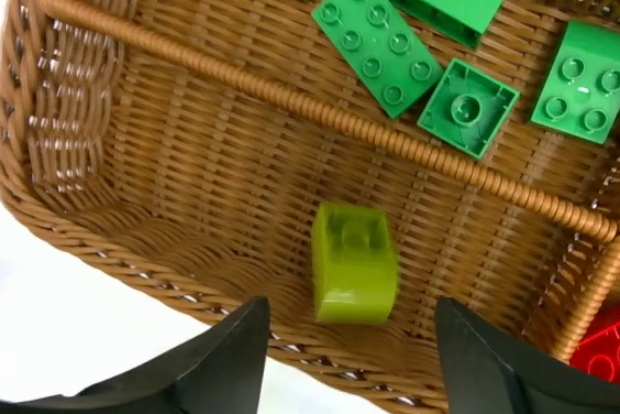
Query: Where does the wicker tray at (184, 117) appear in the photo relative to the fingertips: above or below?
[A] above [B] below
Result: [A] above
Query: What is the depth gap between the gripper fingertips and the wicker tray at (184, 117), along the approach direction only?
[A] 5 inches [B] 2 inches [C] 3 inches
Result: [A] 5 inches
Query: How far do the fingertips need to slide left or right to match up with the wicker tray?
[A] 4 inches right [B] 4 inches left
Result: [B] 4 inches left
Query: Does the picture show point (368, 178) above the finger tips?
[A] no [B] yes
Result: [B] yes
